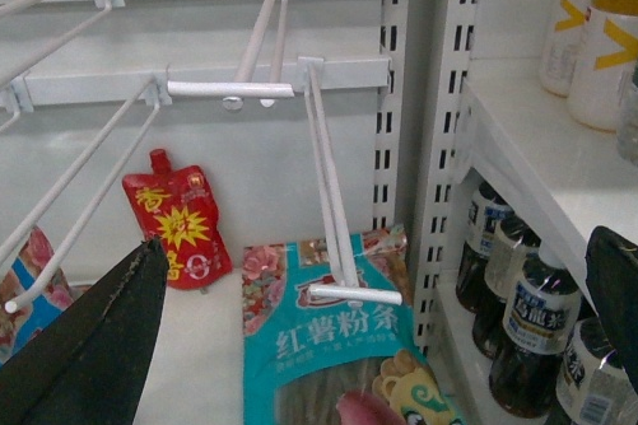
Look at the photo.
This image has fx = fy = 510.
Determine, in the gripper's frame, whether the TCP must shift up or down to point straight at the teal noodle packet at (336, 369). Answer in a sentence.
In the end effector's frame, pointing straight at the teal noodle packet at (336, 369) requires the gripper to move down.
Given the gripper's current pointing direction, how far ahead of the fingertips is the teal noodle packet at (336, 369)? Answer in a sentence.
Projected onto the approach axis, the distance from the fingertips to the teal noodle packet at (336, 369) comes to 22.6 centimeters.
